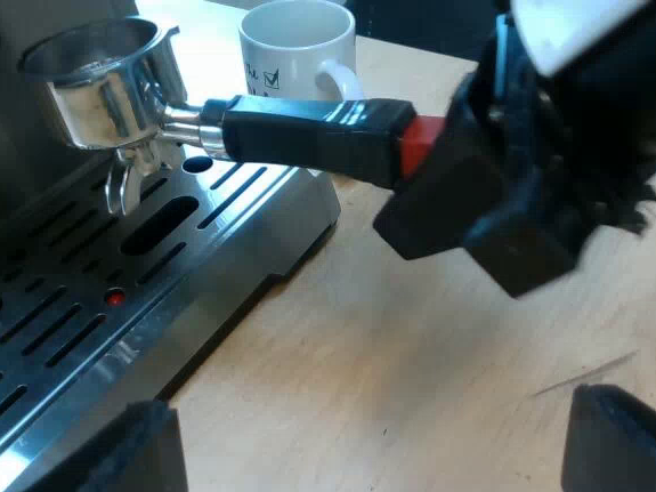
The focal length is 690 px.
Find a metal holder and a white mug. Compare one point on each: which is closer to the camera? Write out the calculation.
Metal holder: pixel (99, 91), depth ≈ 27.4 cm
White mug: pixel (293, 53), depth ≈ 45.5 cm
Depths: 27.4 < 45.5
Closer: metal holder
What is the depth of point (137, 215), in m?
0.393
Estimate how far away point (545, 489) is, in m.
0.330
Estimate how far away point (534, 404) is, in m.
0.365
